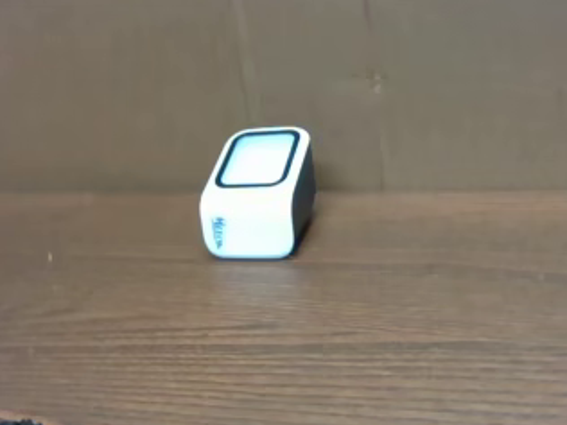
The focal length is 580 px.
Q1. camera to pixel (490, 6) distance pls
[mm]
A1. Estimated at 534 mm.

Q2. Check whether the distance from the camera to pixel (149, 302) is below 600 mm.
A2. yes

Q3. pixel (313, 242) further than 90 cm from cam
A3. no

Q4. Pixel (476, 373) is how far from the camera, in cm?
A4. It's 35.5 cm away.

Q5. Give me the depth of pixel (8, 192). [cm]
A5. Depth: 88.9 cm.

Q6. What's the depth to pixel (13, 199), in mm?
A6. 832 mm or so.

